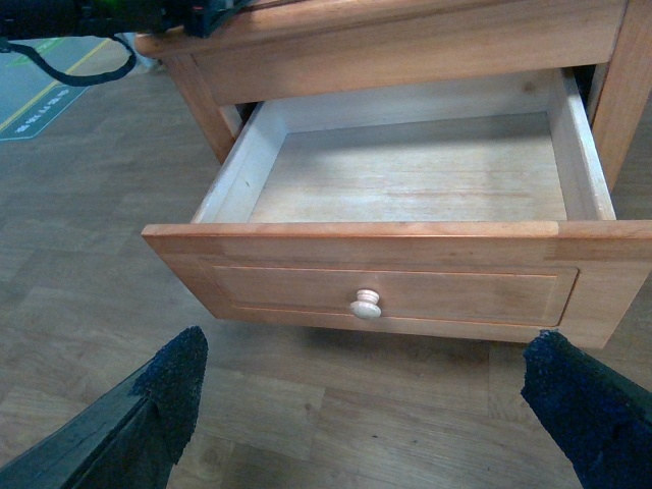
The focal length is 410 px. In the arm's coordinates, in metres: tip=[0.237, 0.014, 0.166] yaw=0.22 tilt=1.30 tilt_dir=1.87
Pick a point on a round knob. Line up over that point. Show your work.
Round knob: pixel (365, 303)
Where the gripper would land: below the picture
Offset right in the picture ≈ -0.023 m
Offset up in the picture ≈ 0.135 m
Picture right, in the arm's axes = (cos(yaw), sin(yaw)) = (cos(0.22), sin(0.22)) = (0.976, 0.218)
Picture up, in the arm's axes = (-sin(yaw), cos(yaw)) = (-0.218, 0.976)
Move = offset right * picture right + offset up * picture up = -0.023 * (0.976, 0.218) + 0.135 * (-0.218, 0.976) = (-0.052, 0.127) m
New position = tip + move = (0.237, 0.014) + (-0.052, 0.127) = (0.185, 0.141) m
Distance to move = sqrt((-0.052)^2 + 0.127^2) = 0.137 m
Lined up already (within 0.02 m)? 0.137 >= 0.02, so no
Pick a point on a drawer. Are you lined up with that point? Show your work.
Drawer: pixel (409, 183)
Where the gripper would land: below the picture
Offset right in the picture ≈ 0.030 m
Offset up in the picture ≈ 0.311 m
Picture right, in the arm's axes = (cos(yaw), sin(yaw)) = (cos(0.22), sin(0.22)) = (0.976, 0.218)
Picture up, in the arm's axes = (-sin(yaw), cos(yaw)) = (-0.218, 0.976)
Move = offset right * picture right + offset up * picture up = 0.030 * (0.976, 0.218) + 0.311 * (-0.218, 0.976) = (-0.039, 0.310) m
New position = tip + move = (0.237, 0.014) + (-0.039, 0.310) = (0.198, 0.324) m
Distance to move = sqrt((-0.039)^2 + 0.310^2) = 0.312 m
Lined up (within 0.02 m)? 0.312 >= 0.02, so no
